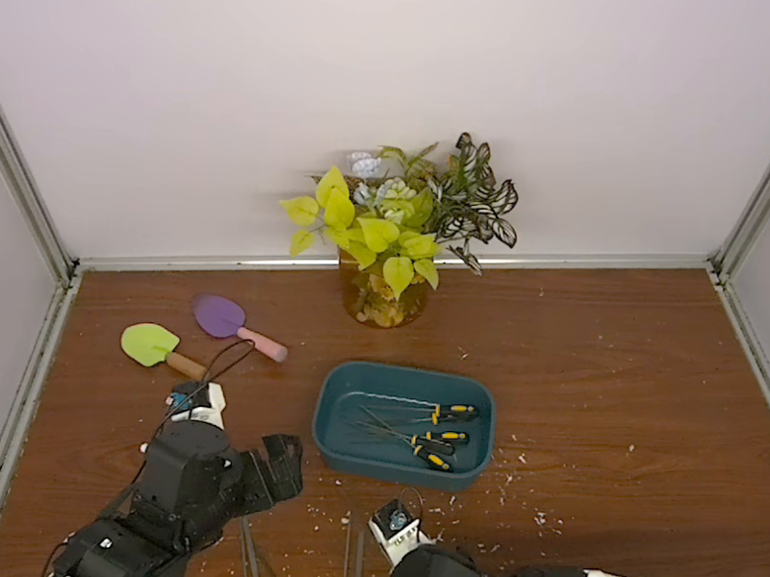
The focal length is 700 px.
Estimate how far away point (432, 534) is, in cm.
92.4
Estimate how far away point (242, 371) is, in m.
1.100
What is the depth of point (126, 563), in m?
0.549
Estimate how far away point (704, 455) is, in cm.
100.1
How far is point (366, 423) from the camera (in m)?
1.024
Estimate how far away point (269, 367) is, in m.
1.093
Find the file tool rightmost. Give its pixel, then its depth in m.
(451, 411), 1.010 m
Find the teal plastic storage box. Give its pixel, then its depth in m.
(415, 431), 1.009 m
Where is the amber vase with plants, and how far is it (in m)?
(385, 273), 0.965 m
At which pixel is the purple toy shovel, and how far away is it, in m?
(219, 316), 1.171 m
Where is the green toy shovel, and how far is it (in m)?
(148, 344), 1.134 m
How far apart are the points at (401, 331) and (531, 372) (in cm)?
21.8
